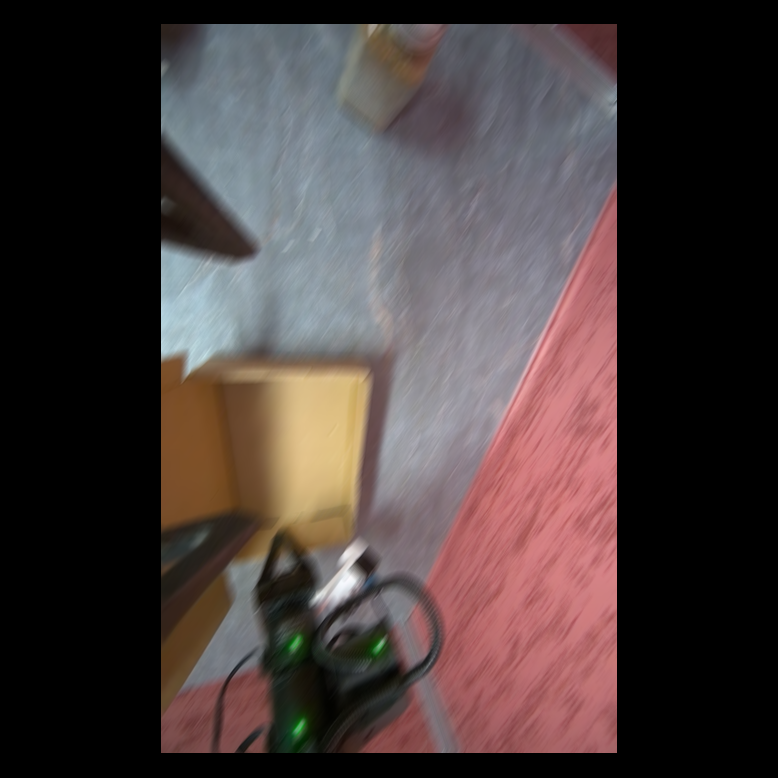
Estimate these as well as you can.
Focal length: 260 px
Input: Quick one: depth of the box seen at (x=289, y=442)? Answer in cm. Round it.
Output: 36 cm
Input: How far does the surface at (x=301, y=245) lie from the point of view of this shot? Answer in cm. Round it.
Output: 28 cm
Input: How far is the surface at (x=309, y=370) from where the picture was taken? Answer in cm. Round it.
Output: 28 cm
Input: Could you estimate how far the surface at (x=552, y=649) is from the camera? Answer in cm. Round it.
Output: 41 cm
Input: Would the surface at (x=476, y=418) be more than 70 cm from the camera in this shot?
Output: no
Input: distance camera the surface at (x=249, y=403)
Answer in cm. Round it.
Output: 32 cm
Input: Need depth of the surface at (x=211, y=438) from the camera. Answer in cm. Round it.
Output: 30 cm
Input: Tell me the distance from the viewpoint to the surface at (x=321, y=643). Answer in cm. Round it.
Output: 28 cm
